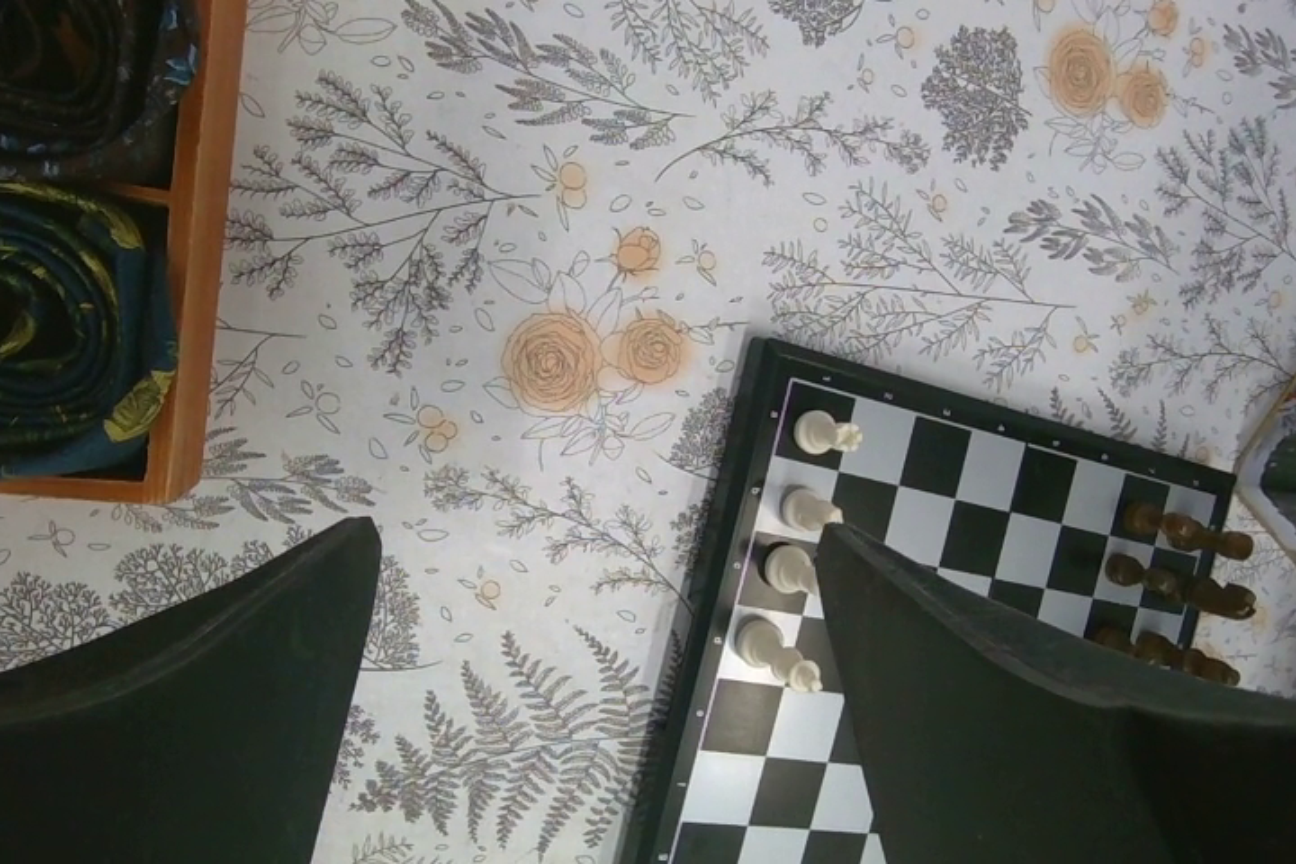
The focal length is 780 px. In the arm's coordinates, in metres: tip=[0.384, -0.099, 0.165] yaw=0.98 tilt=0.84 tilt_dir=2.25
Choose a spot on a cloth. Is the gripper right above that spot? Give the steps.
Cloth: pixel (11, 346)
Where the gripper would land: (481, 457)
Offset right in the picture ≈ -0.138 m
Offset up in the picture ≈ 0.039 m
Picture right, in the arm's axes = (cos(yaw), sin(yaw)) = (cos(0.98), sin(0.98)) = (0.557, 0.830)
Picture up, in the arm's axes = (-sin(yaw), cos(yaw)) = (-0.830, 0.557)
Move = offset right × picture right + offset up × picture up = -0.138 × (0.557, 0.830) + 0.039 × (-0.830, 0.557) = (-0.109, -0.093) m
New position = tip + move = (0.384, -0.099) + (-0.109, -0.093) = (0.275, -0.192) m
Length of the move = √((-0.109)² + (-0.093)²) = 0.143 m
Lined up (within 0.02 m)? 0.143 ≥ 0.02, so no
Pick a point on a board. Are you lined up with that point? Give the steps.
Board: pixel (992, 490)
Where the gripper would land: (481, 457)
Offset right in the picture ≈ 0.229 m
Offset up in the picture ≈ -0.021 m
Picture right, in the arm's axes = (cos(yaw), sin(yaw)) = (cos(0.98), sin(0.98)) = (0.557, 0.830)
Picture up, in the arm's axes = (-sin(yaw), cos(yaw)) = (-0.830, 0.557)
Move = offset right × picture right + offset up × picture up = 0.229 × (0.557, 0.830) + (-0.021) × (-0.830, 0.557) = (0.145, 0.178) m
New position = tip + move = (0.384, -0.099) + (0.145, 0.178) = (0.529, 0.079) m
Length of the move = √(0.145² + 0.178²) = 0.230 m
Lined up (within 0.02 m)? 0.230 ≥ 0.02, so no
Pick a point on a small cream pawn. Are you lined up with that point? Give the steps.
Small cream pawn: pixel (823, 436)
Where the gripper would land: (481, 457)
Offset right in the picture ≈ 0.133 m
Offset up in the picture ≈ 0.007 m
Picture right, in the arm's axes = (cos(yaw), sin(yaw)) = (cos(0.98), sin(0.98)) = (0.557, 0.830)
Picture up, in the arm's axes = (-sin(yaw), cos(yaw)) = (-0.830, 0.557)
Move = offset right × picture right + offset up × picture up = 0.133 × (0.557, 0.830) + 0.007 × (-0.830, 0.557) = (0.068, 0.114) m
New position = tip + move = (0.384, -0.099) + (0.068, 0.114) = (0.452, 0.015) m
Length of the move = √(0.068² + 0.114²) = 0.133 m
Lined up (within 0.02 m)? 0.133 ≥ 0.02, so no
